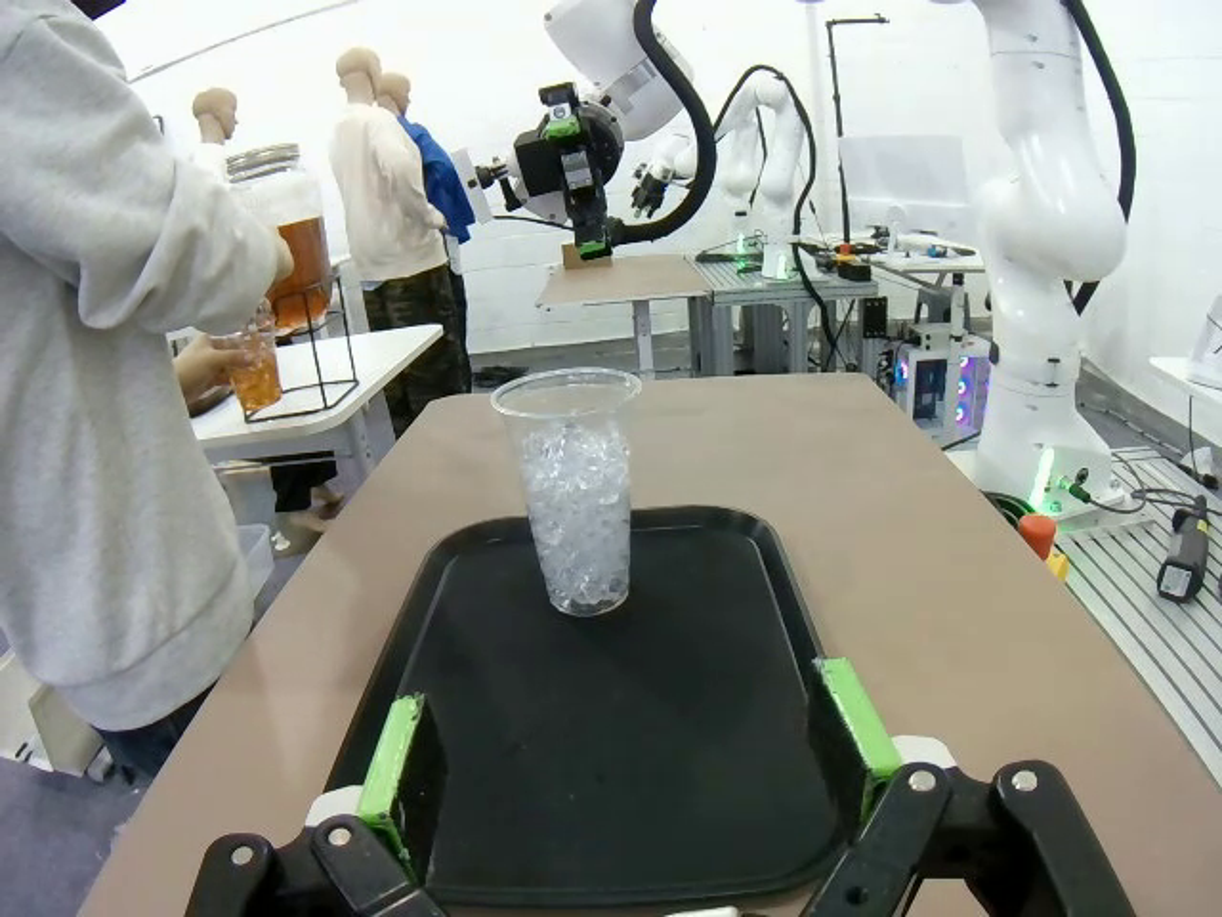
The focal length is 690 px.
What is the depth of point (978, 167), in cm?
351.6
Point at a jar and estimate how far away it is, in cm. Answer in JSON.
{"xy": [270, 182], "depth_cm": 79.9}
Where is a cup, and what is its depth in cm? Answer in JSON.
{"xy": [579, 497], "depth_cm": 41.1}
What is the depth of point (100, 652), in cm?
41.9
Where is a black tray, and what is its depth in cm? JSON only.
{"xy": [634, 765], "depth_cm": 33.6}
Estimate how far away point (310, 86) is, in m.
3.36
